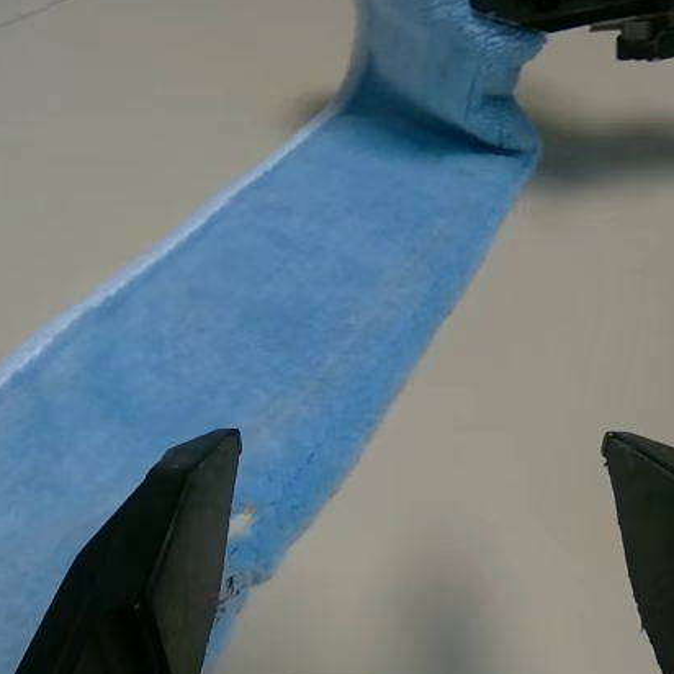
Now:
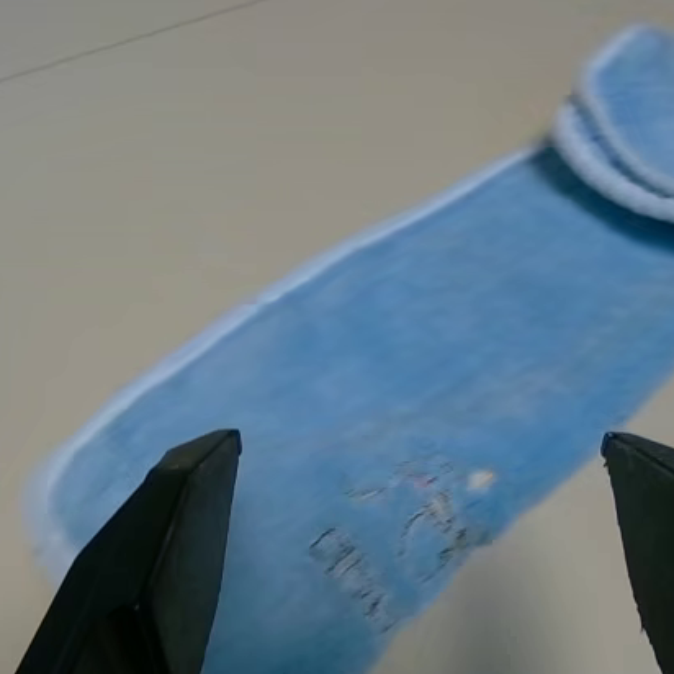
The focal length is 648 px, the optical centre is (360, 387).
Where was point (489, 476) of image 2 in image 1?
[249, 516]
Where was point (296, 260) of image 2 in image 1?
[21, 336]
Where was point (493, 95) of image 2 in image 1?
[212, 125]
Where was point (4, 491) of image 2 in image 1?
out of view
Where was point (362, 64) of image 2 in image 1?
[71, 110]
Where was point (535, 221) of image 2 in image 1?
[265, 249]
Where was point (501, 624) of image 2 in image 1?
[284, 660]
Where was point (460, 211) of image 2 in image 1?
[189, 252]
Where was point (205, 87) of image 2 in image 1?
out of view
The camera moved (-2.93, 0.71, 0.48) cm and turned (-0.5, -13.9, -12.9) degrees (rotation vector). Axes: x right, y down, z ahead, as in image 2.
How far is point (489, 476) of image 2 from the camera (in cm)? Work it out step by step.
In image 1: (249, 516)
Lens distortion: small
With the camera's turn undone = (249, 516) rotated by (0.5, 13.9, 12.9) degrees = (381, 498)
Parallax in x = 381 − 489 = -108 px
Pixels from centre = 381 − 360 = 21 px
Depth = (focal length × move right − pixels from centre × move ahead) ÷ parallax = (648 × (-2.93) − 21 × 0.48) ÷ (-108) = (-1898.64 − 10.08) ÷ (-108) = -1908.72 ÷ (-108) = 17.7 cm
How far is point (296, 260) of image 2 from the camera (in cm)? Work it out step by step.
In image 1: (21, 336)
Lens distortion: small
With the camera's turn undone = (21, 336) rotated by (0.5, 13.9, 12.9) degrees = (219, 284)
Parallax in x = 219 − 296 = -77 px
Pixels from centre = 219 − 360 = -141 px
Depth = (focal length × move right − pixels from centre × move ahead) ÷ parallax = (648 × (-2.93) − (-141) × 0.48) ÷ (-77) = (-1898.64 − (-67.68)) ÷ (-77) = -1830.96 ÷ (-77) = 23.8 cm
